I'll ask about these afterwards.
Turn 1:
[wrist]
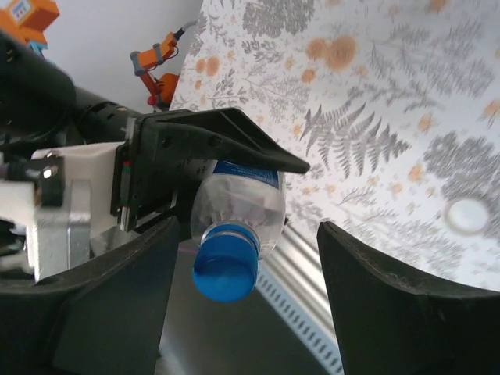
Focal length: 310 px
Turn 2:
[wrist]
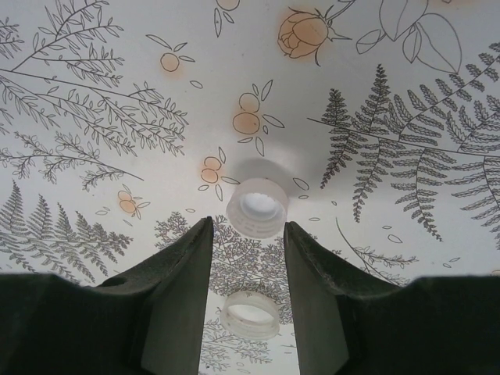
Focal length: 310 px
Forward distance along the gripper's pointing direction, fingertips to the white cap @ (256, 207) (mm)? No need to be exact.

16mm

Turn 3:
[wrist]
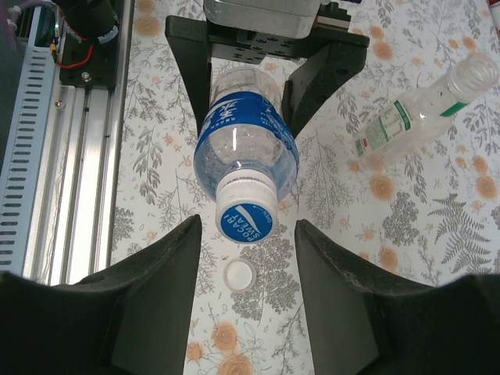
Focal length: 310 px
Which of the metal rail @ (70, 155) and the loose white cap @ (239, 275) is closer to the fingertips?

The loose white cap

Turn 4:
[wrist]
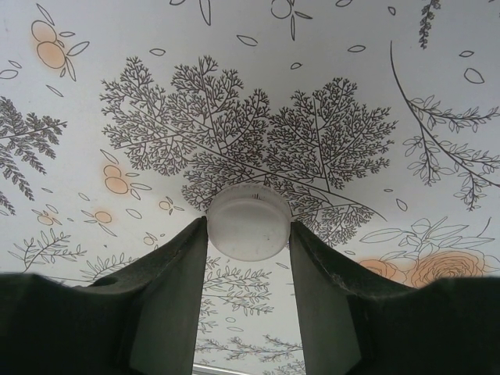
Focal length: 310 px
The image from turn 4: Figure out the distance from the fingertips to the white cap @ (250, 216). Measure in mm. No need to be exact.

14mm

